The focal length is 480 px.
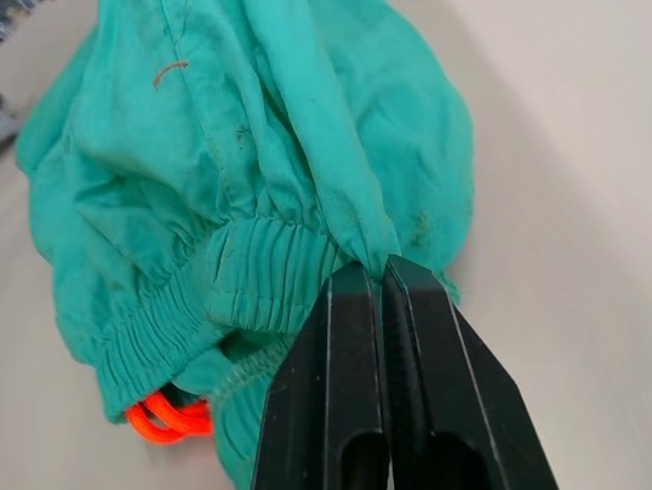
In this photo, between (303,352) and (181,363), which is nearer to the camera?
(303,352)

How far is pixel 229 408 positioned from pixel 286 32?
0.325ft

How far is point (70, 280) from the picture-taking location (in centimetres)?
16.8

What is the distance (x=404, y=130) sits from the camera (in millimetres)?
139

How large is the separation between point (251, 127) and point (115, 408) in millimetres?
87

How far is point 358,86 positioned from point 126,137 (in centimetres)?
7.5

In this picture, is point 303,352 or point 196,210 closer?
point 303,352

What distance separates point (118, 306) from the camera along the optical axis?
0.493 ft

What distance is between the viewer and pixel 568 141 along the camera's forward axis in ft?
0.562

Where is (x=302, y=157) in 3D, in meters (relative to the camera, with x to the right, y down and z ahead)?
(-0.006, -0.022, 0.119)

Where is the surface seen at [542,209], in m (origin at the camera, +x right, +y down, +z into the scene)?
(0.074, -0.012, 0.159)

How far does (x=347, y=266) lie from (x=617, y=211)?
10.7 centimetres

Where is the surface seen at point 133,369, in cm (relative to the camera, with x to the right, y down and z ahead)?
(-5.4, 3.5, 13.8)

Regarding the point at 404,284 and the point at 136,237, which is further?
the point at 136,237

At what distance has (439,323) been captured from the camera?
70 mm

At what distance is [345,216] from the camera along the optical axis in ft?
0.334

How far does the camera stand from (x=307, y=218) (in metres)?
0.112

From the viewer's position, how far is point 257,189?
124mm

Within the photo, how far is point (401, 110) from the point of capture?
0.145 metres

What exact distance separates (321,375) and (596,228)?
0.125 m

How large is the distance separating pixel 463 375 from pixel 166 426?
4.16 inches
